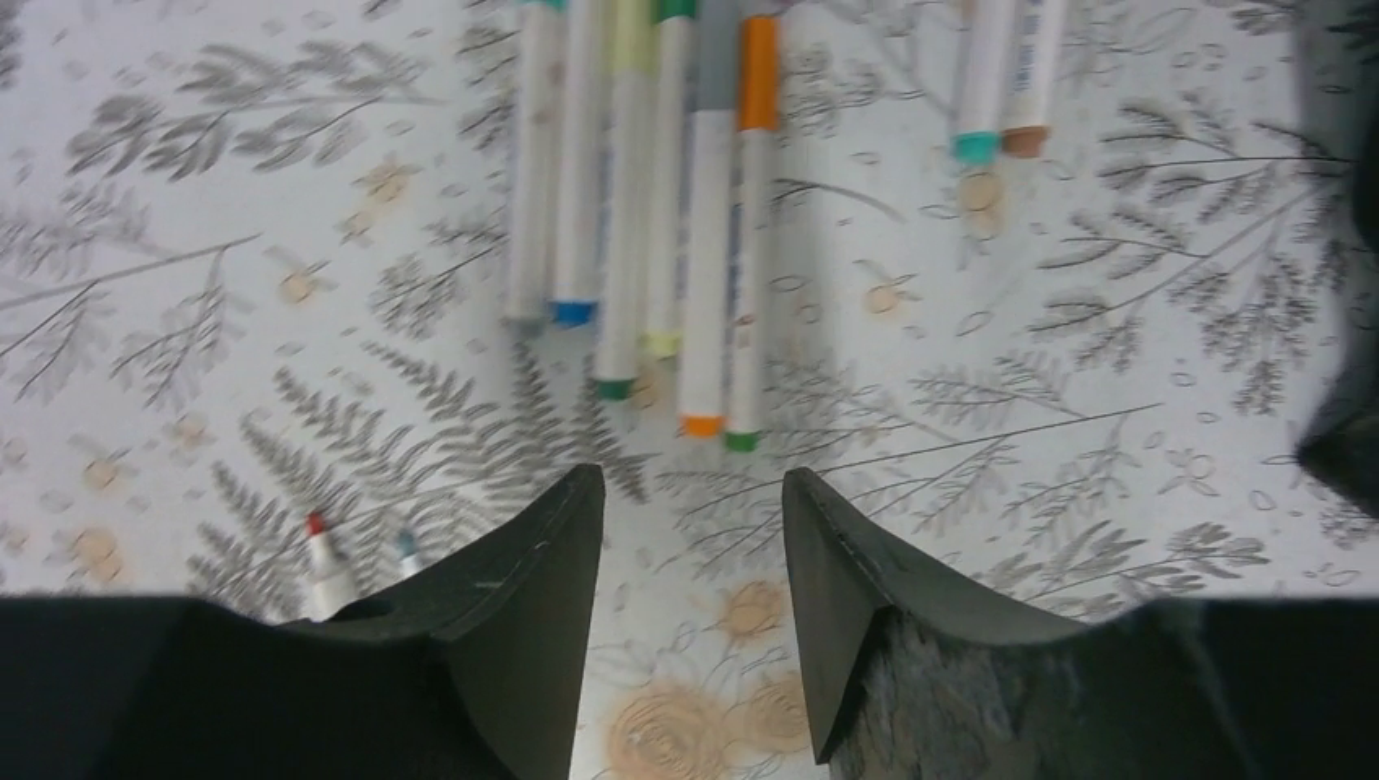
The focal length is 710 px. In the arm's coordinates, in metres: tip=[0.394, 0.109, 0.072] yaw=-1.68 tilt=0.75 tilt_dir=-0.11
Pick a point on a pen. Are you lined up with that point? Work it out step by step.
Pen: pixel (711, 244)
Spot straight below the gripper: (694, 433)
Offset right in the picture ≈ 0.005 m
Offset up in the picture ≈ 0.055 m
Picture right, in the arm's axes = (cos(yaw), sin(yaw)) = (cos(-1.68), sin(-1.68)) = (-0.109, -0.994)
Picture up, in the arm's axes = (-sin(yaw), cos(yaw)) = (0.994, -0.109)
Move = offset right × picture right + offset up × picture up = 0.005 × (-0.109, -0.994) + 0.055 × (0.994, -0.109) = (0.054, -0.011) m
New position = tip + move = (0.394, 0.109) + (0.054, -0.011) = (0.448, 0.098) m
Distance to move = √(0.054² + (-0.011)²) = 0.055 m
Lined up (within 0.02 m)? 0.055 ≥ 0.02, so no
